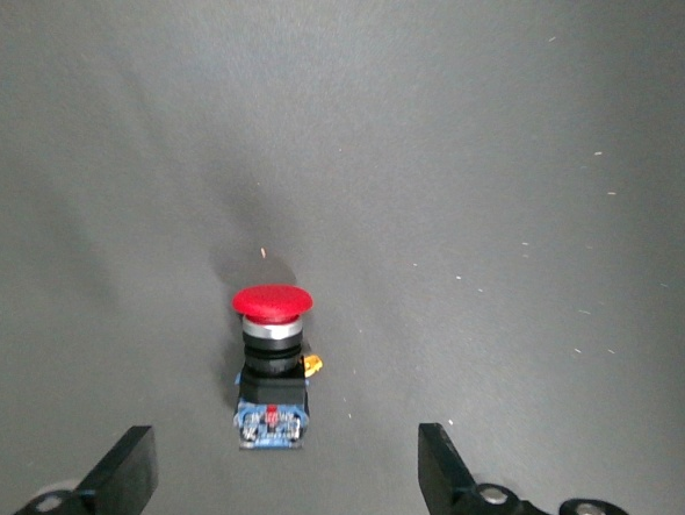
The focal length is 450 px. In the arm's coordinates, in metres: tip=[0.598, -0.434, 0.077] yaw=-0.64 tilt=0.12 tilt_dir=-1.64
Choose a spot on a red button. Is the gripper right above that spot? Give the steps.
Red button: at (272, 370)
Where the gripper would land: (288, 392)
Offset right in the image ≈ -0.007 m
Offset up in the image ≈ 0.011 m
Image right, in the arm's axes = (cos(yaw), sin(yaw)) = (cos(-0.64), sin(-0.64)) = (0.802, -0.597)
Image up, in the arm's axes = (-sin(yaw), cos(yaw)) = (0.597, 0.802)
Move = offset right * image right + offset up * image up = -0.007 * (0.802, -0.597) + 0.011 * (0.597, 0.802) = (0.001, 0.013) m
Target = tip + move = (0.598, -0.434) + (0.001, 0.013) = (0.599, -0.421) m
Distance to move = sqrt(0.001^2 + 0.013^2) = 0.013 m
Lined up (within 0.02 m)? 0.013 < 0.02, so yes
